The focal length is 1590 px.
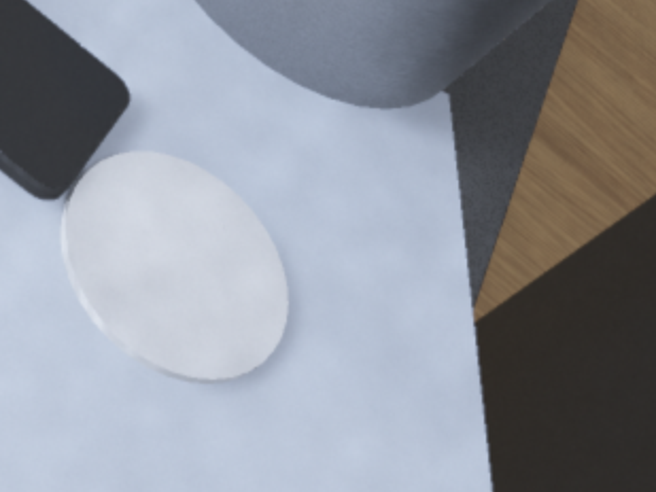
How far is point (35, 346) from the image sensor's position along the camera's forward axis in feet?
1.810

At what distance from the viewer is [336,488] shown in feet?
1.976

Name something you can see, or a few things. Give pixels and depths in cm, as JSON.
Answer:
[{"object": "coaster", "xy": [175, 268], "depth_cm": 60.4}]

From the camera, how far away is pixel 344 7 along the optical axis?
669mm

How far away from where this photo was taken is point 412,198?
716mm

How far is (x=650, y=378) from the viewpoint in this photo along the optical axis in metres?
1.322

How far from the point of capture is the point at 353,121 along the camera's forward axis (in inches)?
28.27
